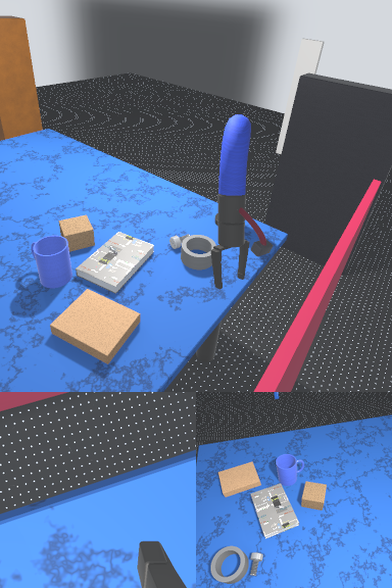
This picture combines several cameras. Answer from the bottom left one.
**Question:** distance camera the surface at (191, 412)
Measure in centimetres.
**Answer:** 102.2 centimetres

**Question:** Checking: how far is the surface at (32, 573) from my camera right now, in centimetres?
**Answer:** 20.4 centimetres

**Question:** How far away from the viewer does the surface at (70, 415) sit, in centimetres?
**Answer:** 93.6 centimetres

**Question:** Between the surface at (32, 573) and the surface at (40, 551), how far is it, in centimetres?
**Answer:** 1.7 centimetres

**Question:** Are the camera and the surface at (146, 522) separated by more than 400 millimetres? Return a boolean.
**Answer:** False

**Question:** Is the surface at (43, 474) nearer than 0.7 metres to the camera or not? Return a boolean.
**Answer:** False

